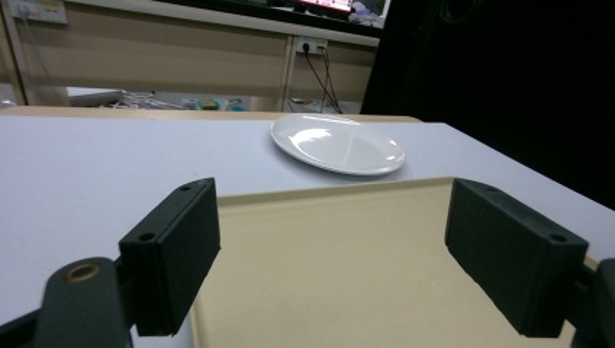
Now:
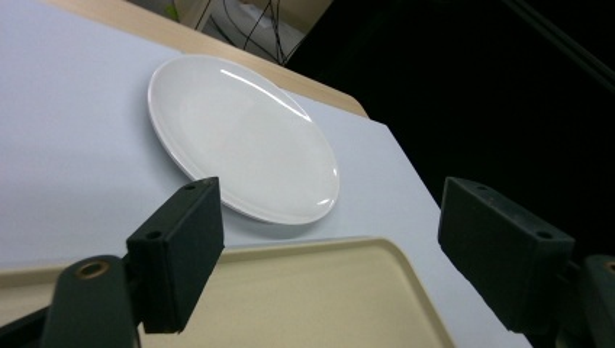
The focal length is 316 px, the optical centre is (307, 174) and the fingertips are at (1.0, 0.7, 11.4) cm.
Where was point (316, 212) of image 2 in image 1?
[390, 165]
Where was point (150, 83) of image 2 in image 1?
[271, 129]
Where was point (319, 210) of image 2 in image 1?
[392, 164]
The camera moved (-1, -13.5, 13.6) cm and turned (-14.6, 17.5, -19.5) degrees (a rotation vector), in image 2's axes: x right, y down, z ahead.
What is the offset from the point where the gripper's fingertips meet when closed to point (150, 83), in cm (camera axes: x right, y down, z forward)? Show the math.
In image 1: (271, 129)
Lens distortion: small
Without the rotation = (271, 129) rotated by (14.6, -17.5, 19.5) degrees = (196, 6)
Disparity in y = 6 - 83 = -77 px
Pixels from centre = 6 - 174 = -168 px
Depth = (focal length * move down - pixels from centre * move ahead) / disparity = (316 * (-13.5) - (-168) * 13.6) / (-77) = (-4266 - (-2284.8)) / (-77) = -1981.2 / (-77) = 25.7 cm
Right of the camera = (x - centre x) * depth / focal length = (150 - 307) * 25.7 / 316 = -12.8 cm
Down from the camera = (y - centre y) * depth / focal length = (83 - 174) * 25.7 / 316 = -7.4 cm
Offset = (right, down, depth) - fingertips = (-12.8, -7.4, 25.7) - (1.0, 0.7, 11.4) = (-13.8, -8.1, 14.3) cm
Would closing now pinch that exact spot? no
